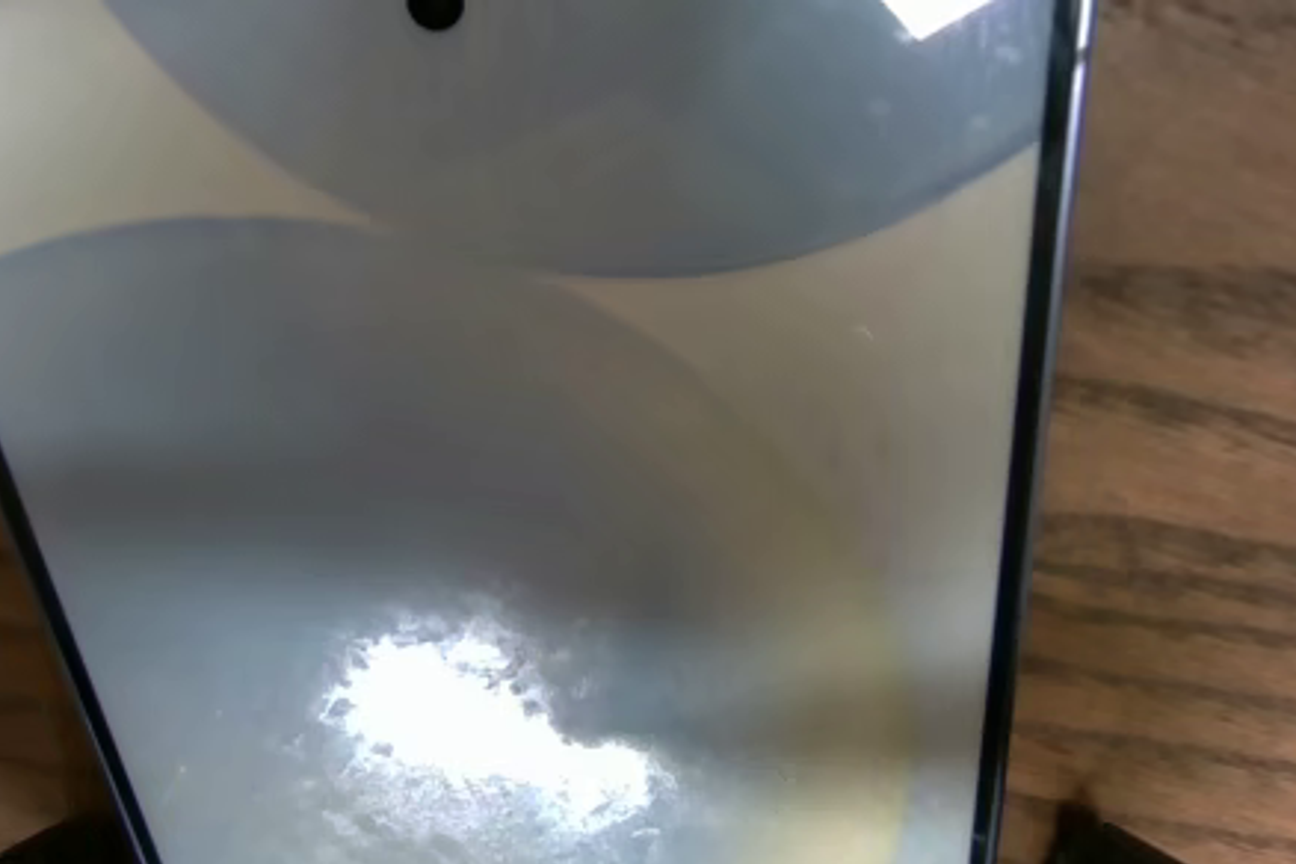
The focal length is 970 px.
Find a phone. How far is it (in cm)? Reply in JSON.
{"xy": [489, 315], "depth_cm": 6.8}
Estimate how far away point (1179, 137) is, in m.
0.066
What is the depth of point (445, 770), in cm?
8.5
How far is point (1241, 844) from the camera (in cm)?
9.3
